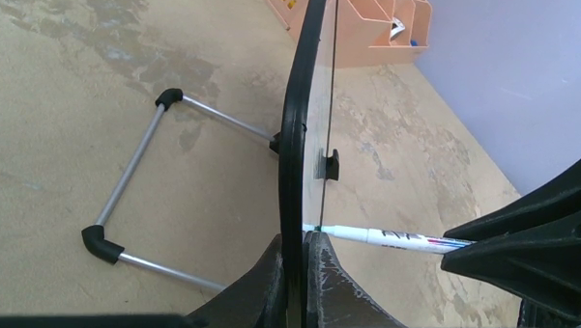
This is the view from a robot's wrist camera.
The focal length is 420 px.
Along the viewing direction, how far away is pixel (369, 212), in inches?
Roughly 16.7 inches from the viewpoint.
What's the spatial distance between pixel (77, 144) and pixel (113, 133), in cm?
Around 2.6 centimetres, point to point.
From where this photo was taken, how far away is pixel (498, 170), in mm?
I'd say 737 millimetres.
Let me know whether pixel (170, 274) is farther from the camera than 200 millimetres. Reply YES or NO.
YES
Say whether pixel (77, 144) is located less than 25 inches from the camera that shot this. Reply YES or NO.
YES
